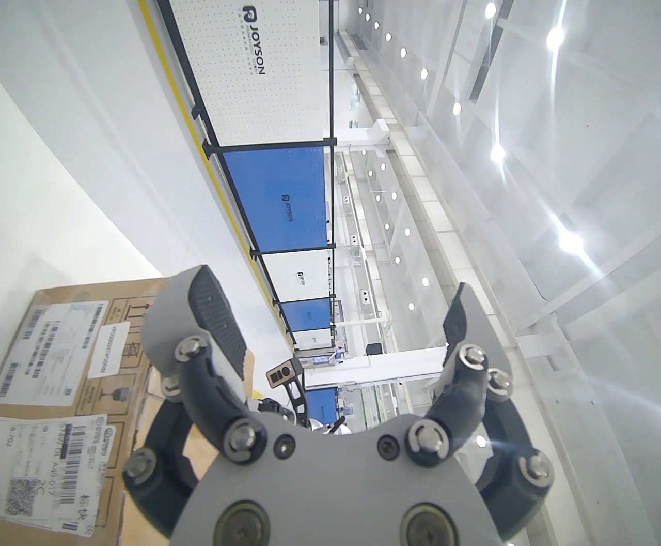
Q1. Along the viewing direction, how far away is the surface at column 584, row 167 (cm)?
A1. 372.4 cm

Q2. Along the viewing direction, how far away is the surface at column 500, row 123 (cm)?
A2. 520.8 cm

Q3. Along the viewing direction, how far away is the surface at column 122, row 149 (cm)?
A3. 118.6 cm

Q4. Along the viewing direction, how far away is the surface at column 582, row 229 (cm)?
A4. 393.5 cm

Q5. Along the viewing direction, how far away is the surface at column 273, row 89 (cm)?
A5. 185.7 cm

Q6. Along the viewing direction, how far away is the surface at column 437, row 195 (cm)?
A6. 724.4 cm

